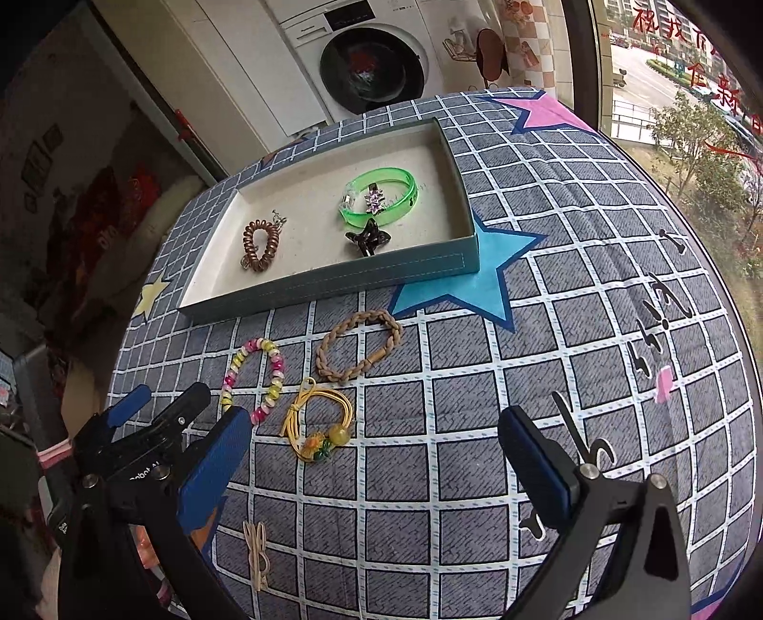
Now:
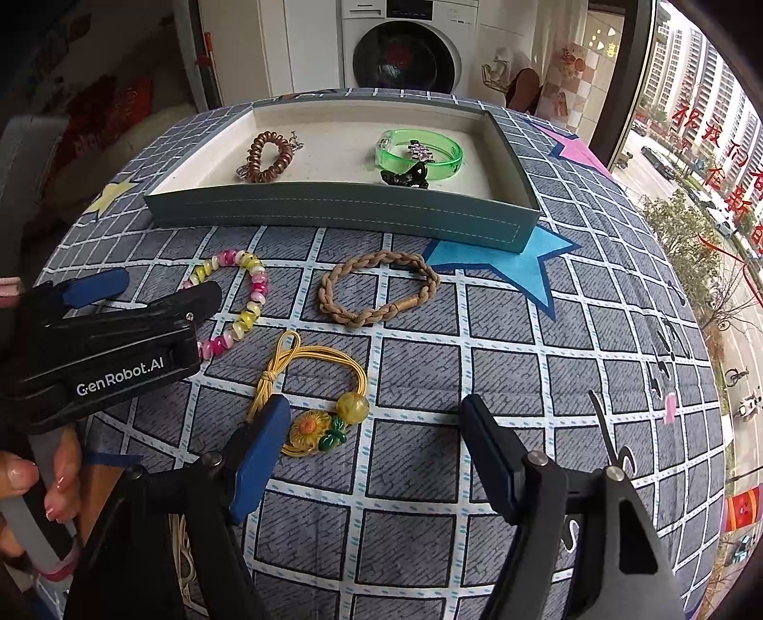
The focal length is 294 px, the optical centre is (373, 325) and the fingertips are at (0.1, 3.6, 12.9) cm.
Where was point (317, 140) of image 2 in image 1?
[296, 208]
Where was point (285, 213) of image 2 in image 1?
[284, 298]
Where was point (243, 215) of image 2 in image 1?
[255, 307]
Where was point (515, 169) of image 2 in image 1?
[460, 186]
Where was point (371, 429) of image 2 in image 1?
[364, 454]
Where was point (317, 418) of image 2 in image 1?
[316, 440]
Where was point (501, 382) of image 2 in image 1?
[459, 403]
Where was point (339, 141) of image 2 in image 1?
[313, 203]
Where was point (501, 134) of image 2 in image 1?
[447, 145]
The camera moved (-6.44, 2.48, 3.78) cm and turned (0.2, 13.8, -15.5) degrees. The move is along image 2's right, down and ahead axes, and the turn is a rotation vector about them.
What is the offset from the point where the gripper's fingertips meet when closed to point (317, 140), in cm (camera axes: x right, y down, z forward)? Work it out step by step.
In image 1: (296, 208)
Lens distortion: too large to triangulate
Depth: about 25.7 cm
Right of the camera: about -5.8 cm
Down from the camera: about -19.2 cm
Offset = (right, down, depth) - fingertips = (-5.8, -19.2, 25.7) - (0.1, 3.6, 12.9) = (-5.9, -22.8, 12.8) cm
Is that point where the fingertips would close? no
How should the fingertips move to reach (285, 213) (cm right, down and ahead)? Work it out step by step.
In image 1: (284, 298)
Lens distortion: small
Corrected for the turn = (284, 298) rotated by (-0.2, -13.8, 15.5) degrees = (212, 261)
Disparity in x = 212 - 285 = -73 px
Pixels from centre = 212 - 373 = -161 px
Depth = (focal length * move right - pixels from centre * move ahead) / disparity = (294 * (-6.44) - (-161) * 3.78) / (-73) = (-1893.36 - (-608.58)) / (-73) = -1284.78 / (-73) = 17.6 cm
Right of the camera: about -5.7 cm
Down from the camera: about -7.3 cm
Offset = (right, down, depth) - fingertips = (-5.7, -7.3, 17.6) - (0.1, 3.6, 12.9) = (-5.8, -10.9, 4.7) cm
Is that point where the fingertips would close? no
